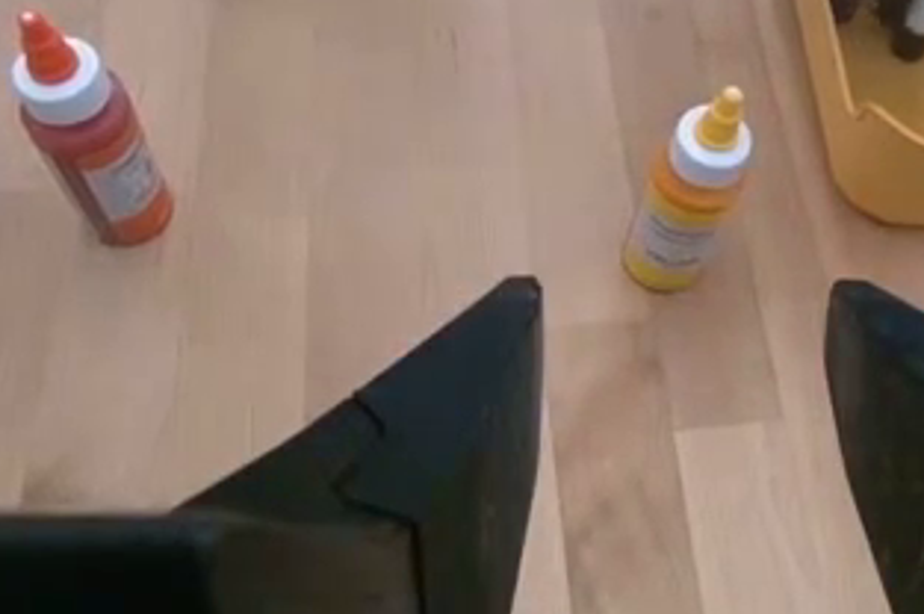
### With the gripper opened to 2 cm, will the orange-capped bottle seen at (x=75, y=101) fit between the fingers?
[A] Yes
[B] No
B

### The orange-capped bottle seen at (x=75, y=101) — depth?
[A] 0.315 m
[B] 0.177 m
A

